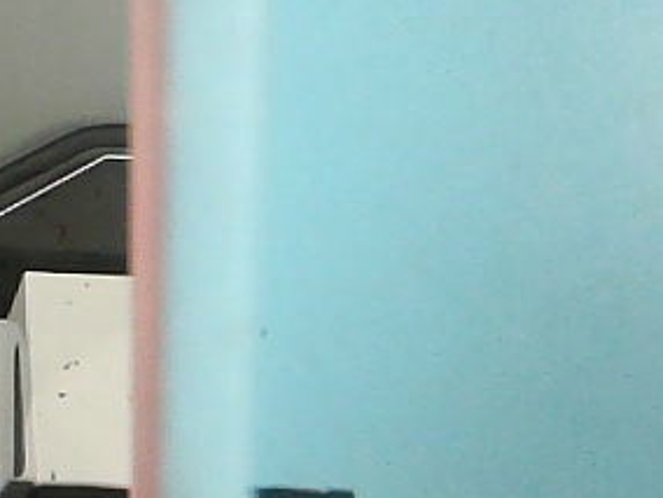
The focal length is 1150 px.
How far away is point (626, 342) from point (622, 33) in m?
0.051

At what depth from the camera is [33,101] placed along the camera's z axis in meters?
1.059

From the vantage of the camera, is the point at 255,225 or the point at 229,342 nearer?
the point at 229,342

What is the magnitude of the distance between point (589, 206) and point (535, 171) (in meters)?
0.011

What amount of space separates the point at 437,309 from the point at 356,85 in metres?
0.039

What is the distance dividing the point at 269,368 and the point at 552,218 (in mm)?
52

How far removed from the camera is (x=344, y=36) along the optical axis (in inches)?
7.21

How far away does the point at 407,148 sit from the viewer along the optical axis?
0.186m

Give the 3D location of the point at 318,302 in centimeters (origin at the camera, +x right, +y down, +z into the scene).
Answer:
(-0.2, 0.9, 19.5)

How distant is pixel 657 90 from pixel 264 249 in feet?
0.212

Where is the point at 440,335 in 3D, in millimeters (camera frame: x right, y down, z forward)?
(18, 14, 195)

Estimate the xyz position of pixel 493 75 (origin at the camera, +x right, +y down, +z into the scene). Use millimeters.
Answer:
(24, -26, 183)

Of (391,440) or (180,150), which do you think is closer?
(180,150)

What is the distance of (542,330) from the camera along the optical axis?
198 mm

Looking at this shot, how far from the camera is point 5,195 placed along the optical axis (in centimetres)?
100.6

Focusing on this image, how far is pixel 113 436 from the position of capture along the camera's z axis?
2.105 ft

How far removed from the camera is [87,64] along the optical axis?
111.2 centimetres

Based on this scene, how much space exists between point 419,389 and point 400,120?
0.046 m

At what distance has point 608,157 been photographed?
0.188 metres

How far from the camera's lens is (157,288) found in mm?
84
